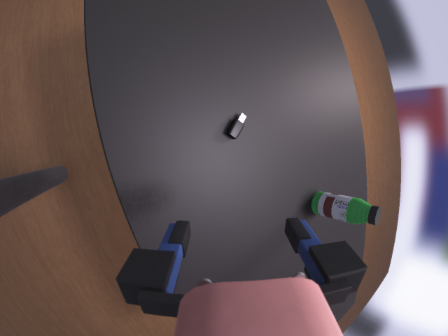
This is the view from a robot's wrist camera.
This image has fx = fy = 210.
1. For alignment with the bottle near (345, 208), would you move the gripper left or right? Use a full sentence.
Relative to the gripper, the bottle near (345, 208) is on the right.
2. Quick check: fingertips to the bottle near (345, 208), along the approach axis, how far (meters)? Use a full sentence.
The bottle near (345, 208) lies ahead of the gripper tips, along the gripper axis, by 0.139 m.
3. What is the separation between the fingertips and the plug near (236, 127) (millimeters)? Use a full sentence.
Measured at the fingertips, my distance to the plug near (236, 127) is 149 mm.
